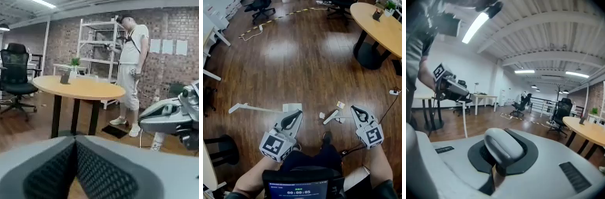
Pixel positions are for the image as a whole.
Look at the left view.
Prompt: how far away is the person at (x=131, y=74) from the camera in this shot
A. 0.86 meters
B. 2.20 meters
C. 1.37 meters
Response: B. 2.20 meters

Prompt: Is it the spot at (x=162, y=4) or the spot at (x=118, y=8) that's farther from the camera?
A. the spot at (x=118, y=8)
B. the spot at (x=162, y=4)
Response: A. the spot at (x=118, y=8)

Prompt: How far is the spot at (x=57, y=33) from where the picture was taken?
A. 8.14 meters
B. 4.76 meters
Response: B. 4.76 meters

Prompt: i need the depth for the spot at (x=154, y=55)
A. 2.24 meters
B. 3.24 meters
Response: B. 3.24 meters

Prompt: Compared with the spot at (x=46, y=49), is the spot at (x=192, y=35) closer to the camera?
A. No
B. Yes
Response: B. Yes

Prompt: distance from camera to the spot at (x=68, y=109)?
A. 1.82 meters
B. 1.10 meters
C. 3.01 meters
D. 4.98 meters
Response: C. 3.01 meters

